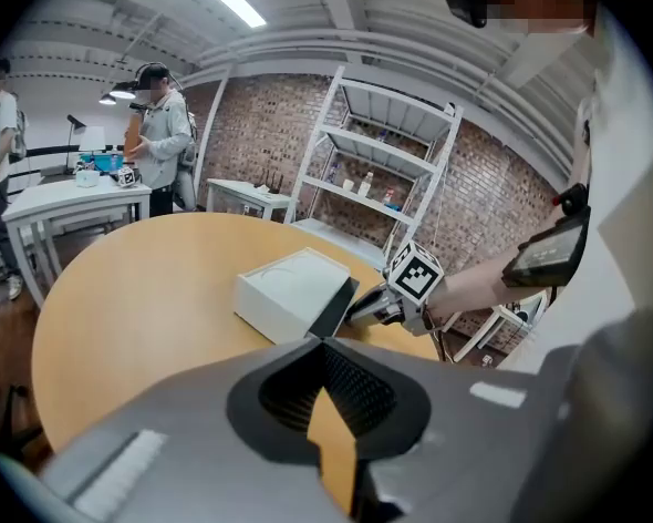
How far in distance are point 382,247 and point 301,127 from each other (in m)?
1.811

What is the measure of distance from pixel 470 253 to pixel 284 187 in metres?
2.487

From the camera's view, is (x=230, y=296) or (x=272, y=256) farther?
(x=272, y=256)

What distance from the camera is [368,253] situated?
1.594 meters

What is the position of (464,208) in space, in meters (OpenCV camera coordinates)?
(1.591, -0.593, 1.581)

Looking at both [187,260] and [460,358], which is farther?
[460,358]

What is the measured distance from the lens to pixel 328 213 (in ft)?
6.630

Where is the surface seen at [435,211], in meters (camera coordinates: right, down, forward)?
(1.247, -0.566, 1.686)

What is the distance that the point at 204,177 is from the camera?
7.569 feet

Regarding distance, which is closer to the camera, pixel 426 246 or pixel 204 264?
pixel 204 264

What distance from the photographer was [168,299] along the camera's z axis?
25.8 cm

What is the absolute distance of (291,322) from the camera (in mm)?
271

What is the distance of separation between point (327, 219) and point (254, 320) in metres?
1.868

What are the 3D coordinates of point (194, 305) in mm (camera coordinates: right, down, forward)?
(-272, 93, 284)

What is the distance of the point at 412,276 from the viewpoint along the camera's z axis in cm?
25.5

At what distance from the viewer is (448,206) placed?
1627 mm

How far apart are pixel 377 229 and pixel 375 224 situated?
71 millimetres

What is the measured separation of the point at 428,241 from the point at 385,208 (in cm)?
96.4

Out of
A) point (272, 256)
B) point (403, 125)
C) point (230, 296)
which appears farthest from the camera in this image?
point (403, 125)

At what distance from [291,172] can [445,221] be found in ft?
6.433

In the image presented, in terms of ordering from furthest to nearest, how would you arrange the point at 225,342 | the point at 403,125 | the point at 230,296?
1. the point at 403,125
2. the point at 230,296
3. the point at 225,342

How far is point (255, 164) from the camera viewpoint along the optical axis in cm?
203.3

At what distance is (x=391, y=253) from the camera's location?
1.917m
